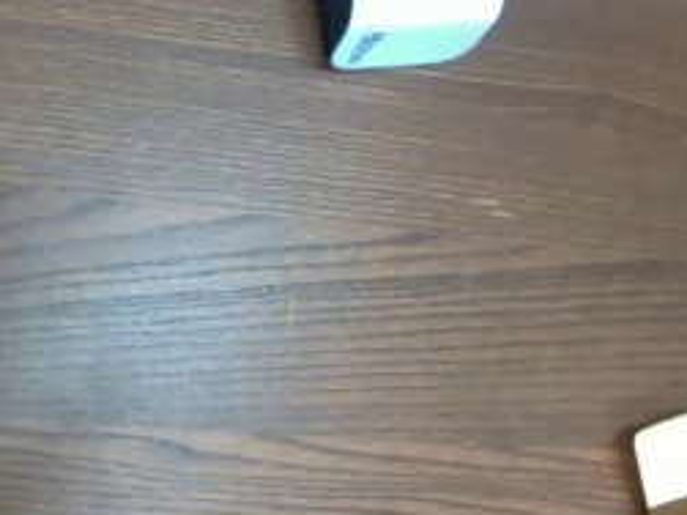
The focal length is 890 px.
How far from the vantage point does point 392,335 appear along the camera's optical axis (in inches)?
20.14

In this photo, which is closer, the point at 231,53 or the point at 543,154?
the point at 231,53

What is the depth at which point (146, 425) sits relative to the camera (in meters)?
0.45

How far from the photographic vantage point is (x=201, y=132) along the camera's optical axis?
48.8cm

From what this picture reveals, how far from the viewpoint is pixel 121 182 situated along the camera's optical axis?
0.47 m

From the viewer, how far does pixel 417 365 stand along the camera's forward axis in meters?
0.52

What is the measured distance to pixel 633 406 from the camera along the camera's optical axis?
56.2 centimetres

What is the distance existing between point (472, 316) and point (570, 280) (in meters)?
0.07

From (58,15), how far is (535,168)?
29.3 centimetres

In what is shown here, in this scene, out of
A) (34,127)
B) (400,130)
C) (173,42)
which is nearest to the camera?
(34,127)

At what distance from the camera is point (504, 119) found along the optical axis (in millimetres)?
559

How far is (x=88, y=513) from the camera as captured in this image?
17.18 inches

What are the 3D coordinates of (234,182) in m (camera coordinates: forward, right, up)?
(0.490, -0.061, 0.041)

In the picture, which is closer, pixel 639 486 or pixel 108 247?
pixel 108 247

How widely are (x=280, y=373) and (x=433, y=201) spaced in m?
0.14

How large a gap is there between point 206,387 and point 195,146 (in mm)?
132

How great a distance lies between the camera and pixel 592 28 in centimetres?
59.1

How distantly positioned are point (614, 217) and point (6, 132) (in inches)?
14.41

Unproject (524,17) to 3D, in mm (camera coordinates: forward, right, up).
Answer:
(574, 109, 147)

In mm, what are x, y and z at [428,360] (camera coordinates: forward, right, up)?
(517, 47, -59)

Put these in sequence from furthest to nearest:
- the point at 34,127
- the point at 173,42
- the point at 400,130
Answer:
the point at 400,130 > the point at 173,42 > the point at 34,127

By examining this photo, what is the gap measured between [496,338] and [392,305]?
0.222 ft

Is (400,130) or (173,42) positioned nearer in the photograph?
(173,42)
